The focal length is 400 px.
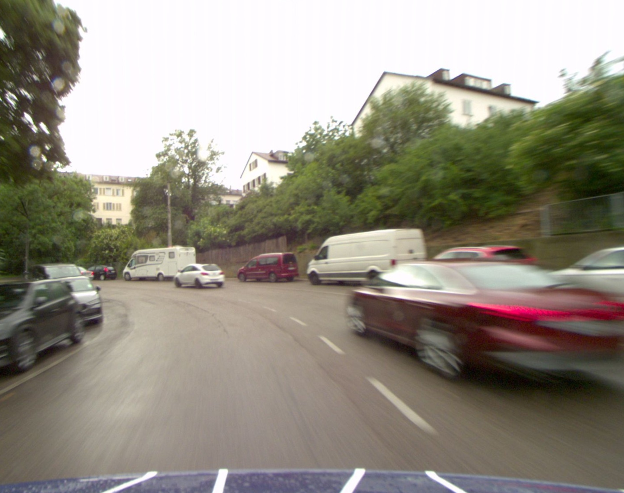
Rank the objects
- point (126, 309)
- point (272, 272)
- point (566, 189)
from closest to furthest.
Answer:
point (126, 309), point (566, 189), point (272, 272)

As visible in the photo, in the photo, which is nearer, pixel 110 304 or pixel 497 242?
pixel 110 304

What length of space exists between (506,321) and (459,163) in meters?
20.6

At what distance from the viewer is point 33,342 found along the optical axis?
589cm

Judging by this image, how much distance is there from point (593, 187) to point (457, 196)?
1092cm

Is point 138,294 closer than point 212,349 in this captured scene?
No

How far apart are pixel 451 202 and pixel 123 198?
65596mm

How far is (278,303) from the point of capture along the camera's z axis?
15369mm

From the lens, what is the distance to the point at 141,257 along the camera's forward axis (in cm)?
3276

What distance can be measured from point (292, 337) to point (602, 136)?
12.6m

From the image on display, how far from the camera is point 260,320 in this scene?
10912 mm

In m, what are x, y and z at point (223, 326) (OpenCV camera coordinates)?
(-2.38, 2.08, 10.16)

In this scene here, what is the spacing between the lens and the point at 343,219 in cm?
2840

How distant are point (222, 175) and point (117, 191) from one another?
2041cm

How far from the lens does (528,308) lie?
423 cm

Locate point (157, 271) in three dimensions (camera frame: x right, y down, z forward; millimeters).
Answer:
(-13177, 2070, 32019)

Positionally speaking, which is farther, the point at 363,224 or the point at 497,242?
the point at 363,224

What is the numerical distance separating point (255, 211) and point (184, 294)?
714 inches

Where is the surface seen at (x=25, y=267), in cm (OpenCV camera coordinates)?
(-3513, 237, 4322)

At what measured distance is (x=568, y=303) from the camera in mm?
4450

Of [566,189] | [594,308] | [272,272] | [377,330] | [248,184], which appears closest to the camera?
[594,308]

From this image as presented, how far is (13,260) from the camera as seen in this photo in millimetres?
42799

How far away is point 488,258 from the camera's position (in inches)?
541
